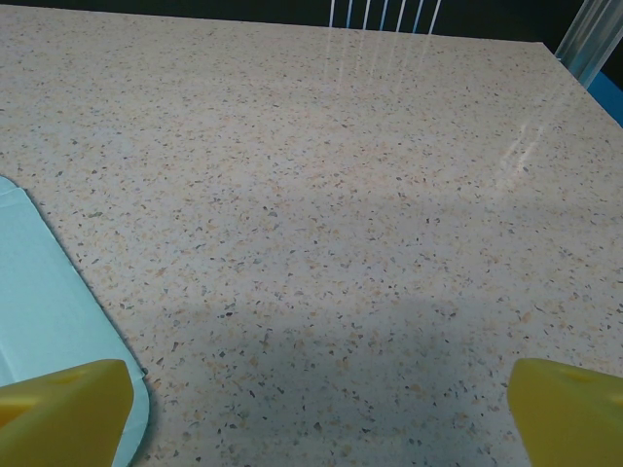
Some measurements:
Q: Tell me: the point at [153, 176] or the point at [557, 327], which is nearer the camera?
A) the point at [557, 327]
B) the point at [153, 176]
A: A
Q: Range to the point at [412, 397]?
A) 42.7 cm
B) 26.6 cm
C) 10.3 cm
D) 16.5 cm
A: D
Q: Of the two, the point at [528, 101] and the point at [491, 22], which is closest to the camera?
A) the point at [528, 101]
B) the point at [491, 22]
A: A
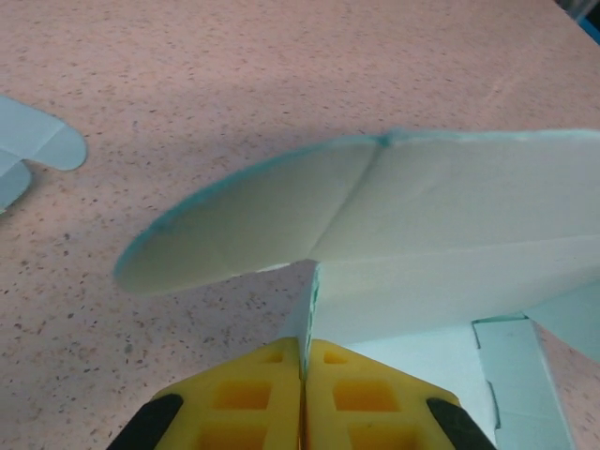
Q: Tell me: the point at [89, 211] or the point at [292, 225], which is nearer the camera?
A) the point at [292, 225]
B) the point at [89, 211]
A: A
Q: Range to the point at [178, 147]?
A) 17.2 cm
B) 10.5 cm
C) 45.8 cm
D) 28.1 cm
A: D
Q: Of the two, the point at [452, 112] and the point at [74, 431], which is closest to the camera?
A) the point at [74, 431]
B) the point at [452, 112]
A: A
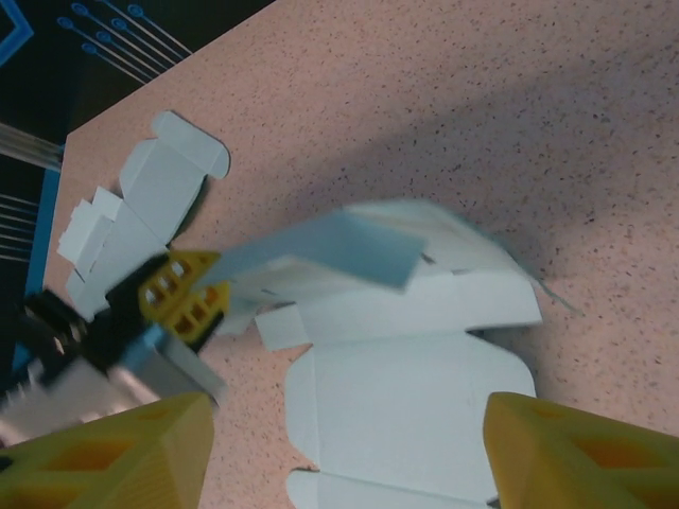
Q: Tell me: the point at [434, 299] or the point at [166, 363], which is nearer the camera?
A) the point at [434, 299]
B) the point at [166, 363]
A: B
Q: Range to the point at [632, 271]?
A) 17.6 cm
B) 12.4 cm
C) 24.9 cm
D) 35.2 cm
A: C
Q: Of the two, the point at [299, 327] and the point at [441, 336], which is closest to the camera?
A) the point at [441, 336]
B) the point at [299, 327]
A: A
